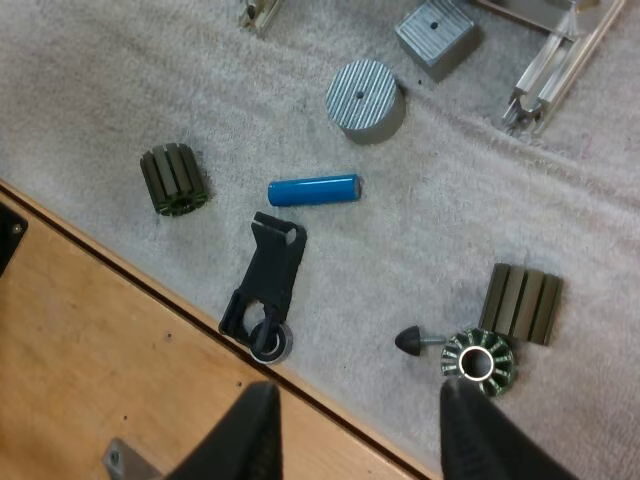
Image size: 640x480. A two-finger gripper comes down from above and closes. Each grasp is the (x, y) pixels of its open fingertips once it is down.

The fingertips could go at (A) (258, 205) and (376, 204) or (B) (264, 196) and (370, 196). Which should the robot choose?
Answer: B

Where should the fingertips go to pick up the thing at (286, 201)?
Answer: [[315, 220], [316, 166]]

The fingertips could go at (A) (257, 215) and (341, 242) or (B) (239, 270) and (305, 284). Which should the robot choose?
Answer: B

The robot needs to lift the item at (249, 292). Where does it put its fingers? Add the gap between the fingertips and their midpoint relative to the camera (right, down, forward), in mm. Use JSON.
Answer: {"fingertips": [[233, 278], [305, 296]], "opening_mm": 58, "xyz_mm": [-42, 26, 430]}

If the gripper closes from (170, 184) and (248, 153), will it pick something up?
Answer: No

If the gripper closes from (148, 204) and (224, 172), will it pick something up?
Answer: Yes

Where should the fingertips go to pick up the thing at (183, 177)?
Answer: [[138, 185], [232, 178]]

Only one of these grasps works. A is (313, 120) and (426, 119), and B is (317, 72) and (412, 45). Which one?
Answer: A

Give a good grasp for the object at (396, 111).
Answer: [[328, 138], [411, 76]]

